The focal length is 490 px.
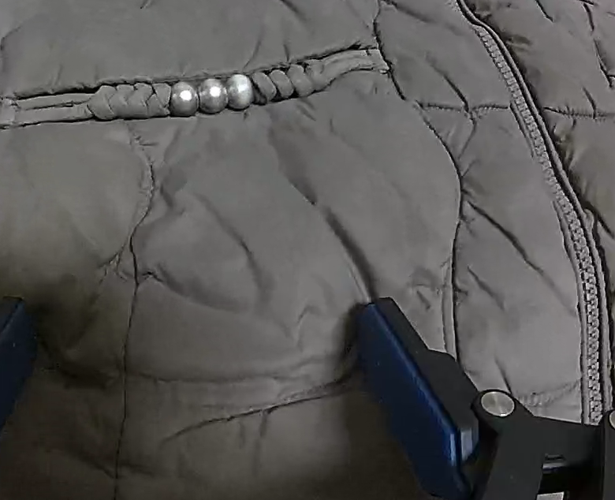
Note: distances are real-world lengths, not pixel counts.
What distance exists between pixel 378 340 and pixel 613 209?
11.0cm

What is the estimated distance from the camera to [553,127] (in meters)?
0.17

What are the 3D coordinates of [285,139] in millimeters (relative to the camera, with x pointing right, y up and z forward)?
(-6, 34, 147)

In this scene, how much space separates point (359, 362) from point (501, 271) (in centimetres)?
5.0

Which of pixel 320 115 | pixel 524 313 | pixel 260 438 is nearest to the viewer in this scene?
pixel 260 438

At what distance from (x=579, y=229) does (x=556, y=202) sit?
1.3cm

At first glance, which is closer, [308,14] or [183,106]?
[183,106]

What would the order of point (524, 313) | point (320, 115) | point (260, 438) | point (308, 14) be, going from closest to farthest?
point (260, 438) < point (524, 313) < point (320, 115) < point (308, 14)

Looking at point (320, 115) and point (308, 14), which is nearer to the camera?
point (320, 115)

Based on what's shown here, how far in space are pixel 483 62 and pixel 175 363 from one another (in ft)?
0.52

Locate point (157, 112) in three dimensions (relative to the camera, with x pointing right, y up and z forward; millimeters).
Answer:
(-47, 44, 145)

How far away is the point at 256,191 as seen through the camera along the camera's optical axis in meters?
0.14

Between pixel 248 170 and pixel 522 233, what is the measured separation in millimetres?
87

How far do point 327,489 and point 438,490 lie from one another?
34mm

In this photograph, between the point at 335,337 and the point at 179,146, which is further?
the point at 179,146

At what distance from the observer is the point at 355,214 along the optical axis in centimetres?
13.6

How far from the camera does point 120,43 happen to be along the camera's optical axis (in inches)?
5.90

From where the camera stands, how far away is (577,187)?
155 millimetres

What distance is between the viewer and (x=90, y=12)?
15.5 cm

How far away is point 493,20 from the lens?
0.657 ft

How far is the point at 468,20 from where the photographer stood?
202mm

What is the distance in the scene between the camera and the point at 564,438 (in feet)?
0.25

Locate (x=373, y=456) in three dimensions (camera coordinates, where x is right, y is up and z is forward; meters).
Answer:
(0.017, -0.049, 0.107)
